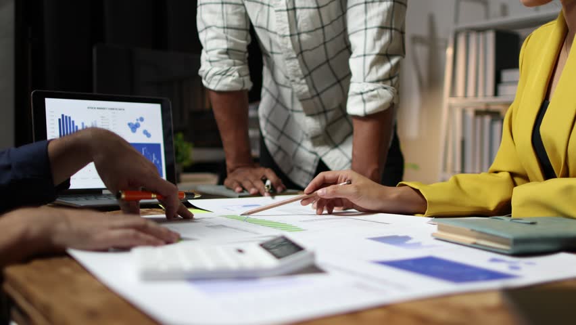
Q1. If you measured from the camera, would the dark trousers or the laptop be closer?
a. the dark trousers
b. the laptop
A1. b

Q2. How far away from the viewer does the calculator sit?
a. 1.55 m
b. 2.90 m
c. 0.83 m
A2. c

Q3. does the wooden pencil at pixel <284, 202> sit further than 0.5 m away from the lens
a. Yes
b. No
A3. a

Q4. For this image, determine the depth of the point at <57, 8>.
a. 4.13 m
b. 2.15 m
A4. b

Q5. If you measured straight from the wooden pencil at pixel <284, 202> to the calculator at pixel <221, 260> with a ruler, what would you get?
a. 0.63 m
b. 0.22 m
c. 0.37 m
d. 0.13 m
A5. c

